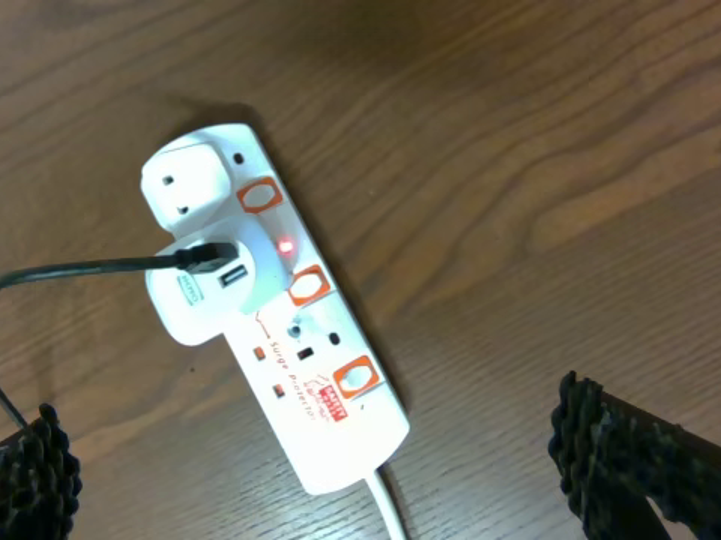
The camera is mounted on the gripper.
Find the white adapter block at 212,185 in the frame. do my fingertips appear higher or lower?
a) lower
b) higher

a) lower

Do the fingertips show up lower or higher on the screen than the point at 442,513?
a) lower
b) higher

b) higher

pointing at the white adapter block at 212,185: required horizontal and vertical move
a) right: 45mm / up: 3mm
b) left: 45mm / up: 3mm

b) left: 45mm / up: 3mm

